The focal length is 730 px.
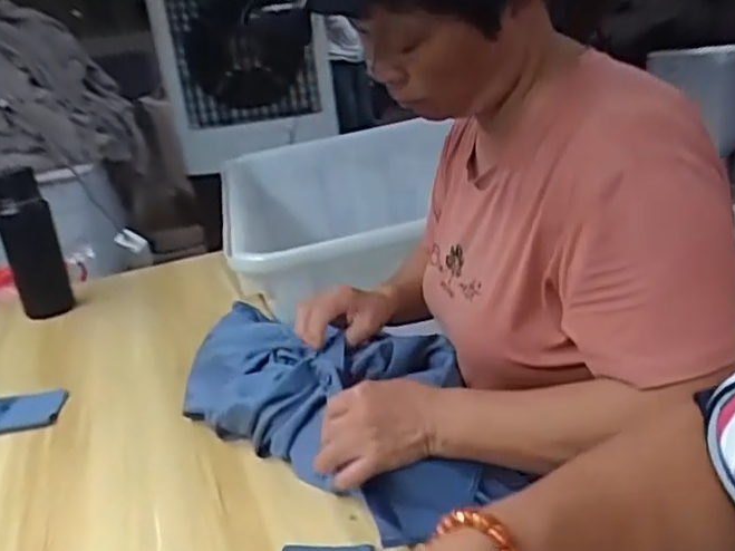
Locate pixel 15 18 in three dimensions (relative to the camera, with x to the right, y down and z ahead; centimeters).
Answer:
(-103.8, -75.7, 216.3)

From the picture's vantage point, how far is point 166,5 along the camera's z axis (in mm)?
2487

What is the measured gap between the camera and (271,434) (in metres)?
0.71

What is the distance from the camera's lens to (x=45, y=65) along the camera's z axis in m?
2.21

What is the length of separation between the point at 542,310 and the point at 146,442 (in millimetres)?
430

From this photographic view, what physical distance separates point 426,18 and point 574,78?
0.502ft

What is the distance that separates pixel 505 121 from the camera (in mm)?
656

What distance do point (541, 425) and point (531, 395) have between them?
0.03 metres

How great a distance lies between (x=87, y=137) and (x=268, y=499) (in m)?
1.86

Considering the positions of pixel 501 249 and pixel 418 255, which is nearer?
pixel 501 249

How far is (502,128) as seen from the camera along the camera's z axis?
656mm

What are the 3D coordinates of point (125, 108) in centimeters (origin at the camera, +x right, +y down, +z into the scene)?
(-81.2, -56.0, 246.0)

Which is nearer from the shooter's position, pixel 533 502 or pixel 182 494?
pixel 533 502

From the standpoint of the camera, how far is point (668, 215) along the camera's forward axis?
56.5 cm

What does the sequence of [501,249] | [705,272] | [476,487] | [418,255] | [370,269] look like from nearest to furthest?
[705,272], [476,487], [501,249], [418,255], [370,269]

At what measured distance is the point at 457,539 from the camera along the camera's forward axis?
0.957 ft

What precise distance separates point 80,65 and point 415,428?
206.4 cm

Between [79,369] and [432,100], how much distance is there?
0.64 m

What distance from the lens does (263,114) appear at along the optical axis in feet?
9.33

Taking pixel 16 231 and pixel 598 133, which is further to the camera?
pixel 16 231

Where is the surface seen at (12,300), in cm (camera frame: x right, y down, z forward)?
(-61.7, 4.4, 127.7)

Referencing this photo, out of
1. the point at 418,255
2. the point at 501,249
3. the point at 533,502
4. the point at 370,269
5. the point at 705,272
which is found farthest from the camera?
the point at 370,269

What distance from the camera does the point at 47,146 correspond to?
214.6cm
